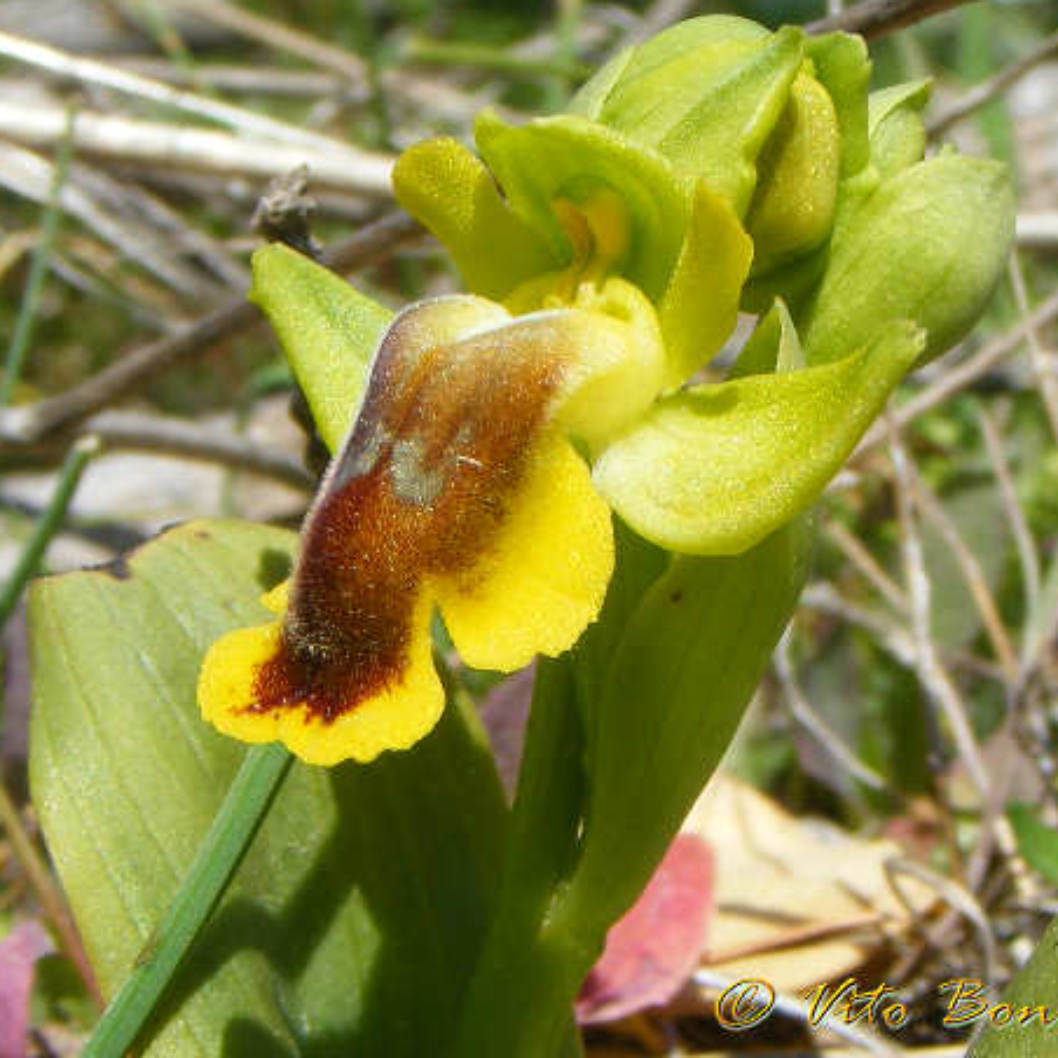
The physical length of the yellow orchid flower at pixel [591, 371] comes to roughly 1.0 inches.
